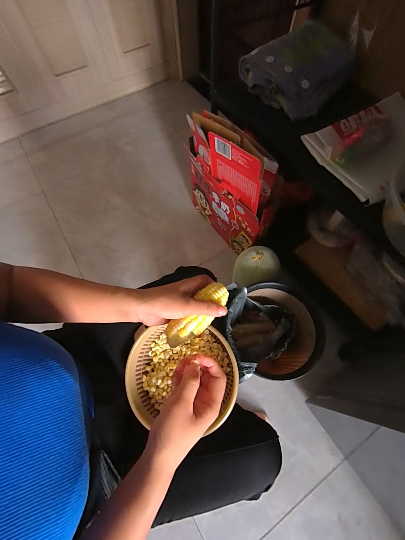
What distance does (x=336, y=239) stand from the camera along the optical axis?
2.693ft

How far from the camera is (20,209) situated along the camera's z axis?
1.15 meters

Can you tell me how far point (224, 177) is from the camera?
2.302ft

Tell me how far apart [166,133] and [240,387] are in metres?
1.42

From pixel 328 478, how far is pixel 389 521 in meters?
0.17

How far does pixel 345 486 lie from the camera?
2.199 ft

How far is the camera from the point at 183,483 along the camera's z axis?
0.35 metres

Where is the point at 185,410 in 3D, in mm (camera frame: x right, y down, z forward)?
(-18, 150, 240)

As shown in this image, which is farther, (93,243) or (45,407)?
(93,243)

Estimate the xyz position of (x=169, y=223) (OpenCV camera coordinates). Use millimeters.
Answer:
(-156, -220, 1075)

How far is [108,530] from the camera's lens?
22.5 cm

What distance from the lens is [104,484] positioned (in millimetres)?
327

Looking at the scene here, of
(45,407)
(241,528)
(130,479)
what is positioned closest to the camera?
(45,407)

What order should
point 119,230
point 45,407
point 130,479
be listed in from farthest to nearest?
point 119,230 → point 130,479 → point 45,407

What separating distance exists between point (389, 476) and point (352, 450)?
9.6 centimetres

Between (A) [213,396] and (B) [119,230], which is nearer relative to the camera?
(A) [213,396]

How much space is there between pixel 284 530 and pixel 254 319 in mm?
576

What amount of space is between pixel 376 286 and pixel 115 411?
72.3cm

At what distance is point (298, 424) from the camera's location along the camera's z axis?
2.399ft

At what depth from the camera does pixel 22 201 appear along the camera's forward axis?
115.8 centimetres

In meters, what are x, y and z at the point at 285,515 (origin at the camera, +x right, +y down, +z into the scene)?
(0.235, 0.698, 0.640)

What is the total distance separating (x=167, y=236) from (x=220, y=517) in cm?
95.9
